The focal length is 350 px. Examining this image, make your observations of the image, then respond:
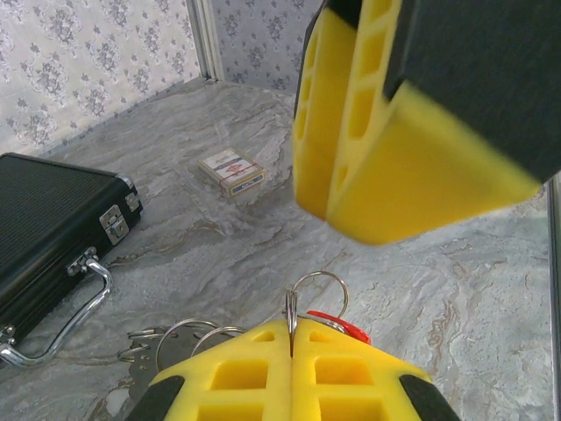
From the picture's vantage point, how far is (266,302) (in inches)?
12.84

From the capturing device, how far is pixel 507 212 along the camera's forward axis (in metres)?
0.400

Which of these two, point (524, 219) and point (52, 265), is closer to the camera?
point (52, 265)

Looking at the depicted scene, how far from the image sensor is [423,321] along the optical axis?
302 millimetres

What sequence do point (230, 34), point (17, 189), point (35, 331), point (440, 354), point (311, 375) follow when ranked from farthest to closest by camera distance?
point (230, 34) > point (17, 189) > point (35, 331) > point (440, 354) > point (311, 375)

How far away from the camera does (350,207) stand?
7.4 centimetres

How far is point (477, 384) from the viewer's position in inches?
10.20

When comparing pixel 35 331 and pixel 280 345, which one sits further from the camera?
pixel 35 331

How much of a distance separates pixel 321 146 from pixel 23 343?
1.132 ft

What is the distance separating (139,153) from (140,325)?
326mm

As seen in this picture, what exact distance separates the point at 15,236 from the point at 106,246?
0.264 feet

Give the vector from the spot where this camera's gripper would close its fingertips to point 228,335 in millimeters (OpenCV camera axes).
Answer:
(-51, 74, 209)

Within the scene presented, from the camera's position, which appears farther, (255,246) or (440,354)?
(255,246)

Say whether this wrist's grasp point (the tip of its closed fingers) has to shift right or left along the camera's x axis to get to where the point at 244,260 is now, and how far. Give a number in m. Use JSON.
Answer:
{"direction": "left", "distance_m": 0.044}

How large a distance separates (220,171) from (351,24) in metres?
0.377

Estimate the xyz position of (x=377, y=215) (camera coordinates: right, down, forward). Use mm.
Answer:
(20, 1, 74)

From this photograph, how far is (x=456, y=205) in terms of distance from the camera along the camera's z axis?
0.066m

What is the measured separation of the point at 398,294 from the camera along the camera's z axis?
324 millimetres

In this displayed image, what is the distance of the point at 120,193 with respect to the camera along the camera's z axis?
1.236 ft

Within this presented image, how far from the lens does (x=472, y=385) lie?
259 millimetres

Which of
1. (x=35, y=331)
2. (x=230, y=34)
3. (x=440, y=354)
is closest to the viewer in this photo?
(x=440, y=354)

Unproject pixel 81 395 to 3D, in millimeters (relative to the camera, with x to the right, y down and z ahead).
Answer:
(-161, 146, 269)

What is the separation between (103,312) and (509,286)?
38.8 centimetres

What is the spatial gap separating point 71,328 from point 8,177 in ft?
0.696

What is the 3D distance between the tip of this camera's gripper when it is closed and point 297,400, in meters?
0.036

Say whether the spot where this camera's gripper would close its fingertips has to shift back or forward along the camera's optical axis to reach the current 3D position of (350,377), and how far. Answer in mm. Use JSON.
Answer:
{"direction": "back", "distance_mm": 21}

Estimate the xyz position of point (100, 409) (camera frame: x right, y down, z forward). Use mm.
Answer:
(-142, 152, 261)
